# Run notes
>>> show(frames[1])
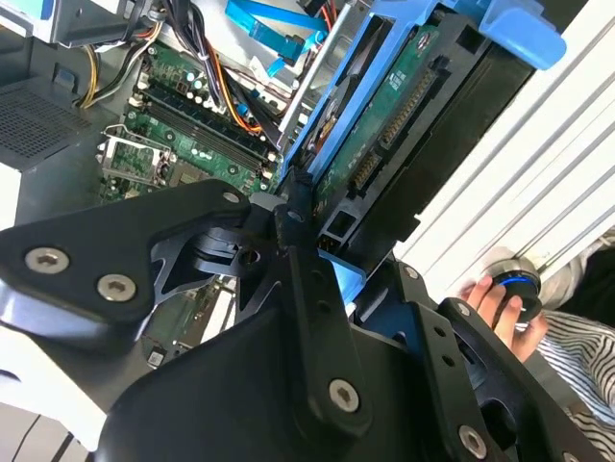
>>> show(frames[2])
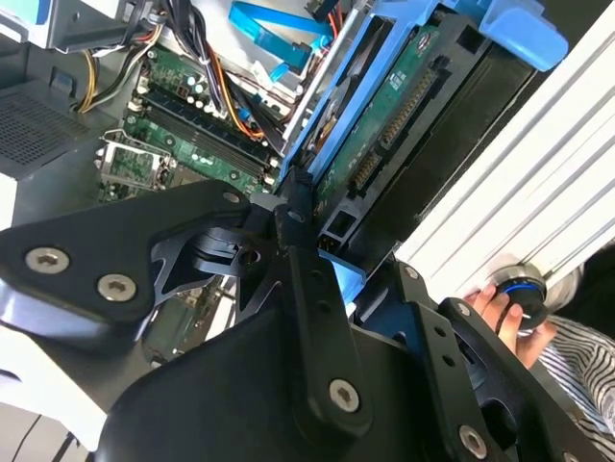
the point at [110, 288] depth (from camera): 3 inches
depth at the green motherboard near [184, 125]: 15 inches
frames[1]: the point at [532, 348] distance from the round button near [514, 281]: 4 inches
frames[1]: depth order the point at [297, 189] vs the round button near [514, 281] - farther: The round button near [514, 281]
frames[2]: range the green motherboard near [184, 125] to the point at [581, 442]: 14 inches
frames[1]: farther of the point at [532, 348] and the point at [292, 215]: The point at [532, 348]
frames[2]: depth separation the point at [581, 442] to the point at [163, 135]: 12 inches
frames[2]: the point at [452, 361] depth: 3 inches
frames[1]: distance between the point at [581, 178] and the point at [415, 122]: 16 inches
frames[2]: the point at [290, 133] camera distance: 10 inches
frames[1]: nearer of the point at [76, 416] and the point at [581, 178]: The point at [76, 416]
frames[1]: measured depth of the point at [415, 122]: 4 inches
